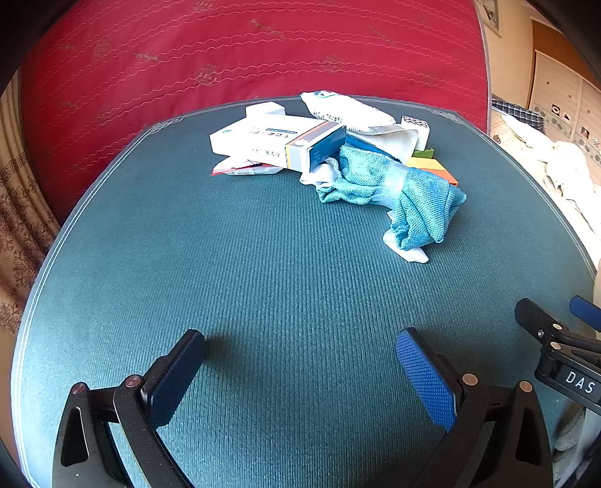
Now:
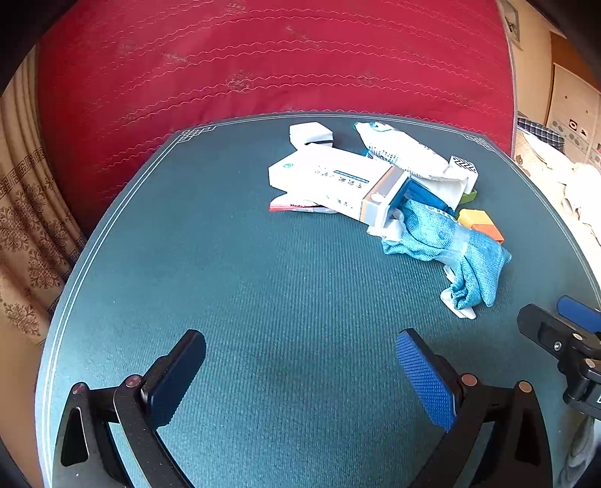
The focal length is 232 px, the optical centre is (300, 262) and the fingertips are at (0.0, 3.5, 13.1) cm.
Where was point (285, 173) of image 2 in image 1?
[224, 137]
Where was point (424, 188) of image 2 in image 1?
[369, 145]
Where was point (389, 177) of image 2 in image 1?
[319, 128]
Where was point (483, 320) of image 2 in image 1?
[439, 265]
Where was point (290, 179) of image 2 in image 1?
[228, 142]
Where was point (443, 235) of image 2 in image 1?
[374, 172]
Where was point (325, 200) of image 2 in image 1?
[255, 154]
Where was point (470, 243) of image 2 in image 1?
[407, 177]
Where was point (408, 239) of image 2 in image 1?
[340, 182]
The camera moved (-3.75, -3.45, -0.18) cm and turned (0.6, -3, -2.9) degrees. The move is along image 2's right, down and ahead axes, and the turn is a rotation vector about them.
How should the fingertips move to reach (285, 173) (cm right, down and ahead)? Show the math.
In image 1: (224, 137)
Lens distortion: too large to triangulate
Depth by eye ≈ 16.8 cm
Right of the camera ≈ -1.1 cm
Down from the camera ≈ -6.9 cm
From the fingertips = (right, down, depth) − fingertips = (-1.1, -6.9, 16.8) − (0.0, 3.5, 13.1) = (-1.1, -10.4, 3.7) cm
Between the fingers? no
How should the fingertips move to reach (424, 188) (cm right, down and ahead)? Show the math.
In image 1: (369, 145)
Lens distortion: too large to triangulate
Depth by eye ≈ 18.7 cm
Right of the camera ≈ 11.6 cm
Down from the camera ≈ -7.0 cm
From the fingertips = (right, down, depth) − fingertips = (11.6, -7.0, 18.7) − (0.0, 3.5, 13.1) = (11.6, -10.5, 5.6) cm
Between the fingers? no
